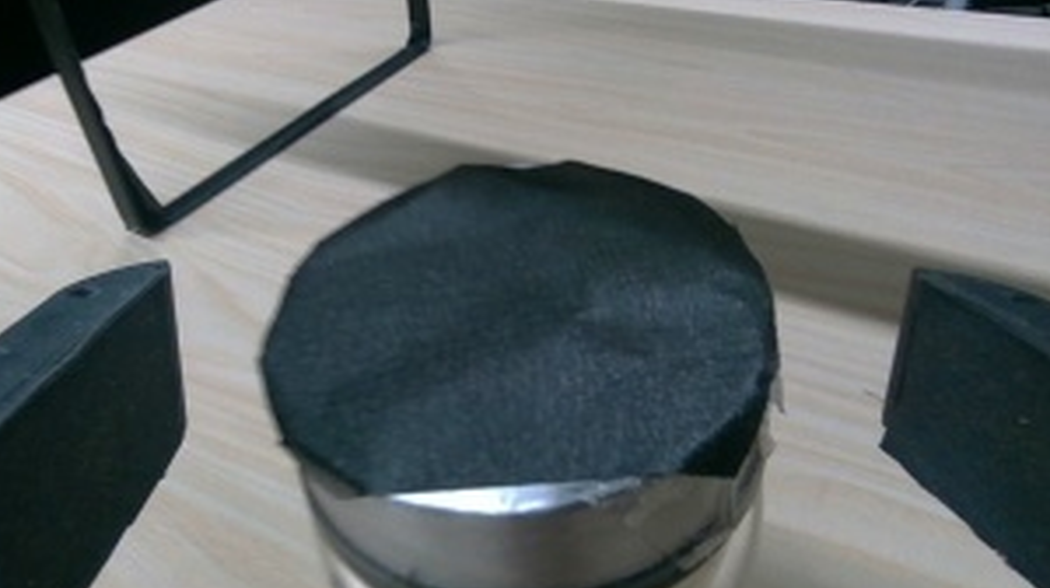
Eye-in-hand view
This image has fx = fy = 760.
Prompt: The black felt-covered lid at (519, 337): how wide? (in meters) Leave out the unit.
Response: 0.053

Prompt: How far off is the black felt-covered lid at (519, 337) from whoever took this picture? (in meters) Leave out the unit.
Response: 0.076

